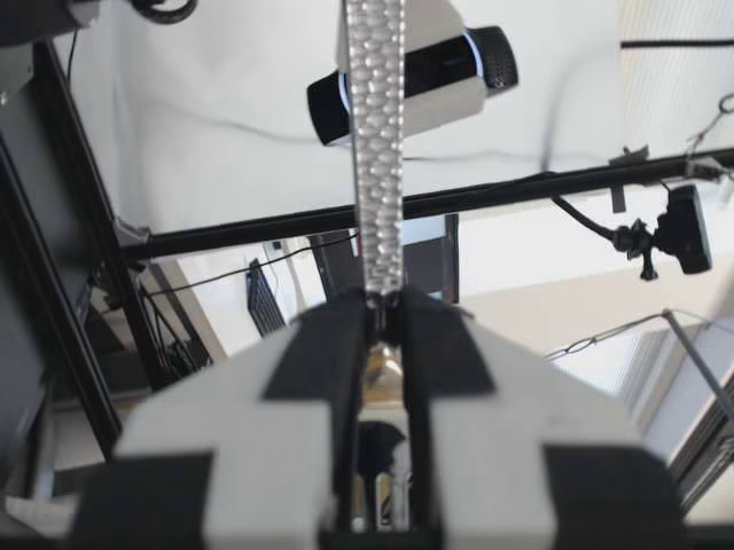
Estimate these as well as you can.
The camera is separated from the surface at (243,224) by 79.4 centimetres.
The direct distance between the surface at (243,224) and the surface at (551,101) works out to 39.1 centimetres.
Along the camera's viewing axis, the surface at (17,409) is 53.1 centimetres out.
